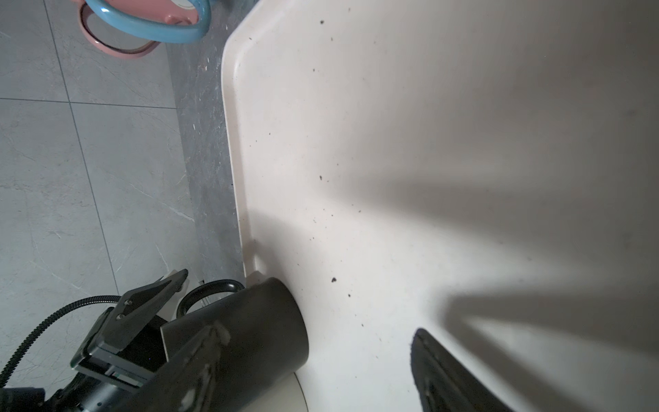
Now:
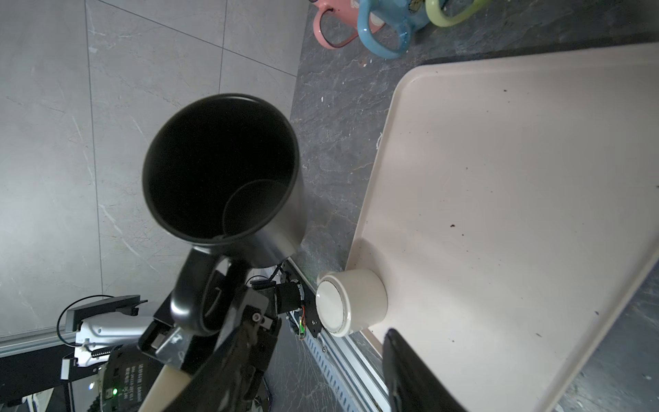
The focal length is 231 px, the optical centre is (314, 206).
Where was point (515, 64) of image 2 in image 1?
out of view
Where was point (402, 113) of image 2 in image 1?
[243, 115]
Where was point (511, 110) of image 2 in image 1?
[339, 51]
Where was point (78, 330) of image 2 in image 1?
out of view
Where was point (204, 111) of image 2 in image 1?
moved
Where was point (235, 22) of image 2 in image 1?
[77, 68]
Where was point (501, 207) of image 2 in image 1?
[381, 239]
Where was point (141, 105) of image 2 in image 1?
out of view
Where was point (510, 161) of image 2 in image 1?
[367, 147]
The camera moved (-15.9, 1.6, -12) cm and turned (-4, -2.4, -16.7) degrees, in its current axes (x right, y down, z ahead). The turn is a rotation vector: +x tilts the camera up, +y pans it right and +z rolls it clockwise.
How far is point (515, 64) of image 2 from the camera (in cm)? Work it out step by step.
Same point in image 1: out of view, so can't triangulate
Depth by eye ≈ 22.7 cm
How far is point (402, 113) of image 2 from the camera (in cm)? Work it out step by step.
Same point in image 1: (243, 115)
Lens distortion: small
With the camera's turn undone = (243, 115) rotated by (4, 2.4, 16.7) degrees = (283, 81)
Parallax in x = 283 − 402 = -119 px
Pixels from centre = 283 − 314 = -31 px
Depth = (focal length × move right − pixels from centre × move ahead) / parallax = (231 × (-15.9) − (-31) × (-12)) / (-119) = (-3672.9 − 372) / (-119) = -4044.9 / (-119) = 34.0 cm
